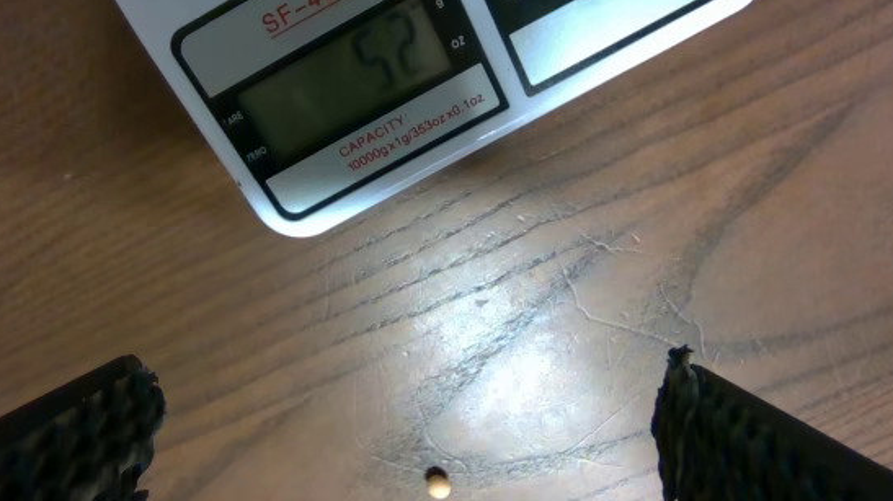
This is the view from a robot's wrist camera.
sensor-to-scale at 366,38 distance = 132 millimeters
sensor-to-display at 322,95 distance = 136 millimeters
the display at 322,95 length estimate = 52 millimeters
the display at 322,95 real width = 21 millimeters
